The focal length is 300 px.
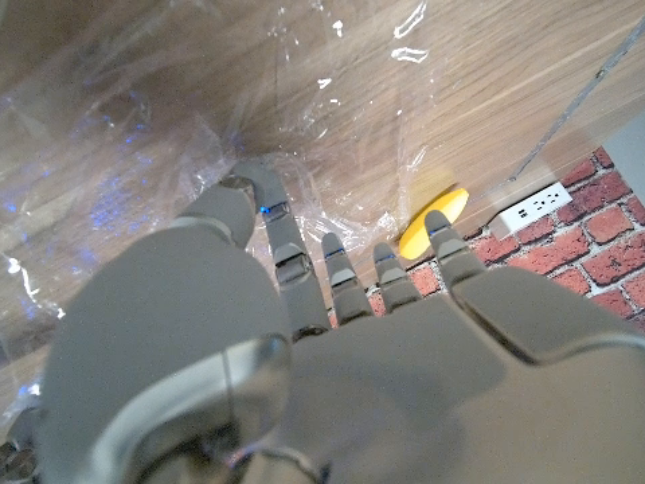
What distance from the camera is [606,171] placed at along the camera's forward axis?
697 millimetres

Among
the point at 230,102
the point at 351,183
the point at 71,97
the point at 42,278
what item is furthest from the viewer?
the point at 351,183

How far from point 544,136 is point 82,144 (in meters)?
0.426

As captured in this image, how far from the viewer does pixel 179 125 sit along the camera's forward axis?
12.2 cm

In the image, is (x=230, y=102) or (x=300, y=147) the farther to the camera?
(x=300, y=147)

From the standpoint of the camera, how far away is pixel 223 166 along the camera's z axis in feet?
0.474

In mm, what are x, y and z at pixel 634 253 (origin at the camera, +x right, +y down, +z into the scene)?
(682, 23, 649)

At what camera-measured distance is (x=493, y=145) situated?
299mm

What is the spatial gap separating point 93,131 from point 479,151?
0.303m

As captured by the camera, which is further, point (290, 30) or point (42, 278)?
point (42, 278)

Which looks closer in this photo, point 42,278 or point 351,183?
point 42,278

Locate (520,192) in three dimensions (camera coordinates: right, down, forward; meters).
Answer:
(0.374, -0.085, 0.565)

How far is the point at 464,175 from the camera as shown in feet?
1.108

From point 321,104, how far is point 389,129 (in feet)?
0.205

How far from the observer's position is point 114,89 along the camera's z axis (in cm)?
10.0

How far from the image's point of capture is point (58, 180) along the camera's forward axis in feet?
0.390

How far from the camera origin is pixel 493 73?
0.193 meters

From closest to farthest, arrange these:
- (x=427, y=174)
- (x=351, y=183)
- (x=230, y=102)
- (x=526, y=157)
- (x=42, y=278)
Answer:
(x=230, y=102)
(x=42, y=278)
(x=351, y=183)
(x=427, y=174)
(x=526, y=157)

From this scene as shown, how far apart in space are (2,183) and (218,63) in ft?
0.289

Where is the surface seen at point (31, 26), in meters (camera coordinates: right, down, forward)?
(-0.075, -0.051, 0.079)

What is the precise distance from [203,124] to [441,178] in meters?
0.254

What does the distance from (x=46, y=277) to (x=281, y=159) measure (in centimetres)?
13.9

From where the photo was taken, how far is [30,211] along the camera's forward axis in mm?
125
